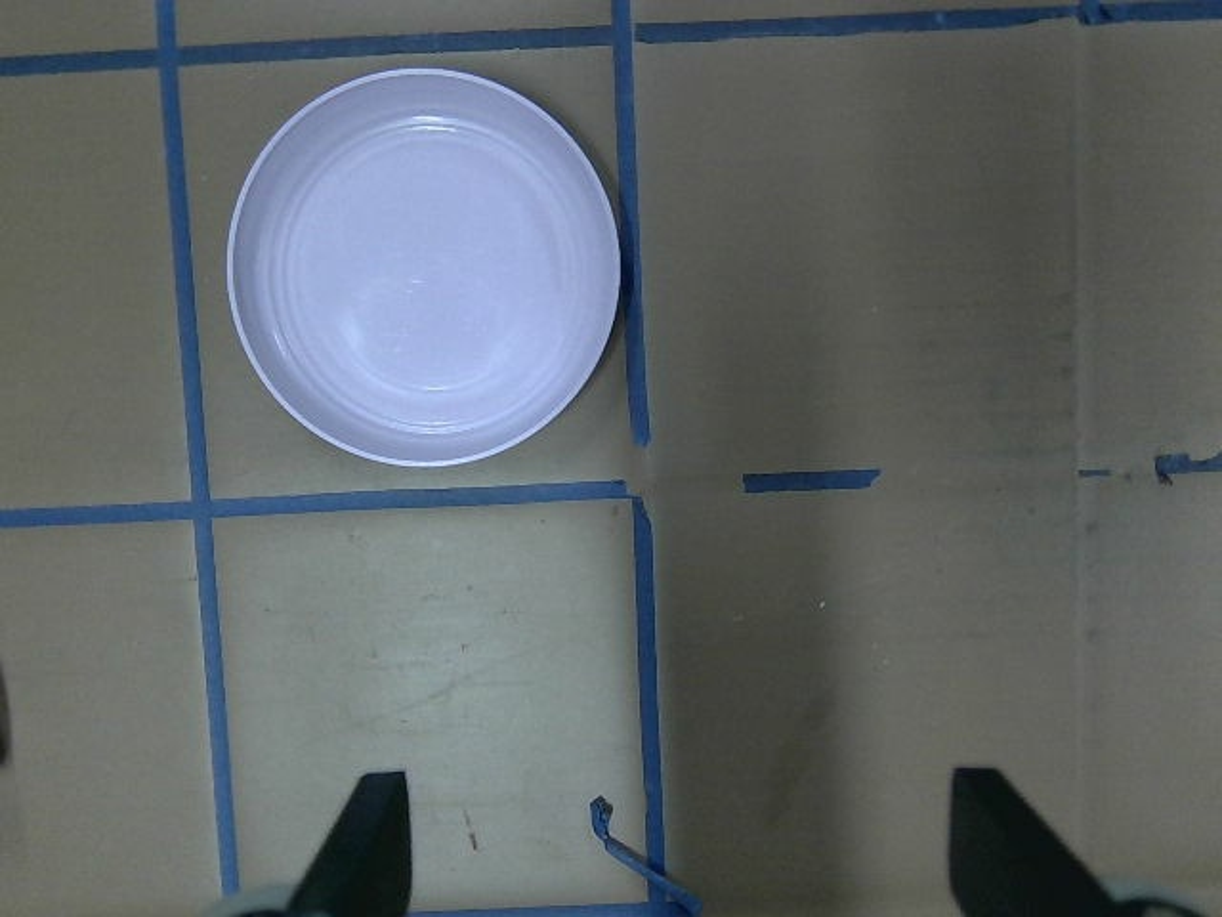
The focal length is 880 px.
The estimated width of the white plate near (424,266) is 20 cm.
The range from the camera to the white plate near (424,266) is 47 cm.
